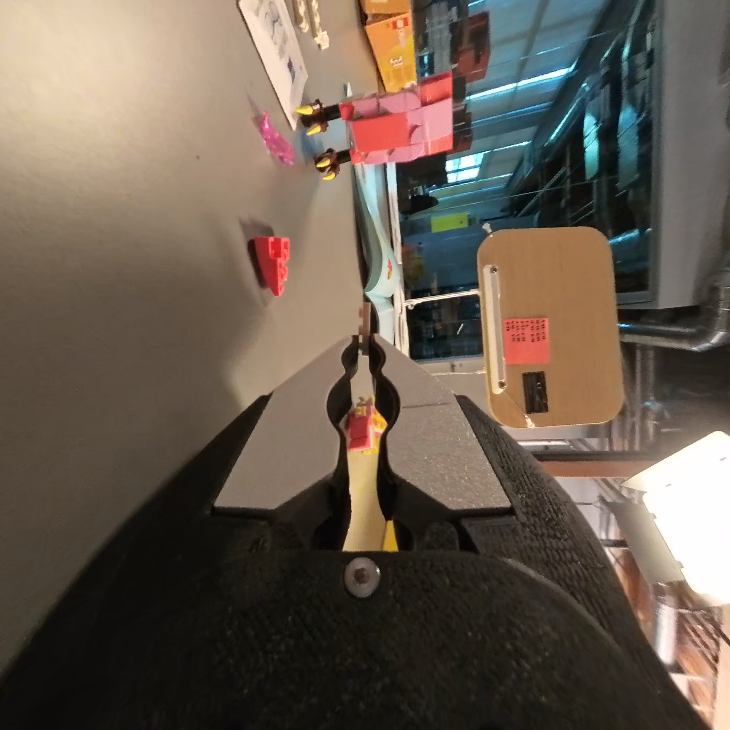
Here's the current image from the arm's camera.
How far is the surface at [391, 178] from me, looking through this camera? A rough figure will do. Tell me briefly. Somewhere near 21in.
Is the surface at [408, 411] farther from the camera than the surface at [560, 308]? No.
Which one is closer up, the surface at [604, 471] or the surface at [484, 489]? Tell me briefly. The surface at [484, 489] is in front.
i need the depth for the surface at [401, 279]
A rough figure will do. Tell me briefly. I'd say 26in.
How far from the camera would you say the surface at [570, 341] is? A rough figure will do. Tell me briefly. 21in, roughly.
